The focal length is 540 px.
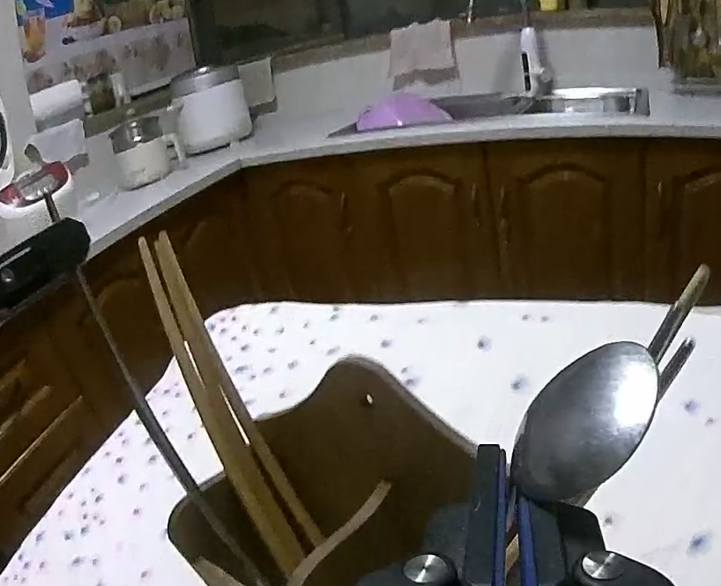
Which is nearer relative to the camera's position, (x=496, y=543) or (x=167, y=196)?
(x=496, y=543)

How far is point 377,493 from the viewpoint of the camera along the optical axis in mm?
194

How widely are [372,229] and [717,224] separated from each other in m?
0.838

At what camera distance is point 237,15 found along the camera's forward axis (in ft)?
6.775

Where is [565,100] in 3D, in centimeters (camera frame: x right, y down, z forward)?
(52.4, -52.5, 131.7)

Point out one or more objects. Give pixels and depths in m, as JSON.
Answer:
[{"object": "spoon", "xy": [590, 420], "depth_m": 0.093}]

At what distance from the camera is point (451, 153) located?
47.44 inches

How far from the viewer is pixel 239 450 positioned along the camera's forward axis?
0.223 meters

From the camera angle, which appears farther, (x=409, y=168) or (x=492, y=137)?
(x=409, y=168)

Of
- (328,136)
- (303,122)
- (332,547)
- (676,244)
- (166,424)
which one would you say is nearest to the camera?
(332,547)

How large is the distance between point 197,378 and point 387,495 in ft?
0.308

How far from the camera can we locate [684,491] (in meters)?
0.281

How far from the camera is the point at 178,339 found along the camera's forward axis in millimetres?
226

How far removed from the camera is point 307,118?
6.094ft

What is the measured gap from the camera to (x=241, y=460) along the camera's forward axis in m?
0.222

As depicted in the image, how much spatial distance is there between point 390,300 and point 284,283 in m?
0.350

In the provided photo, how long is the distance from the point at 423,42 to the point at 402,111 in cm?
36.8

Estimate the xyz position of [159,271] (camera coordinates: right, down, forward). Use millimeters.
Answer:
(-93, -10, 238)
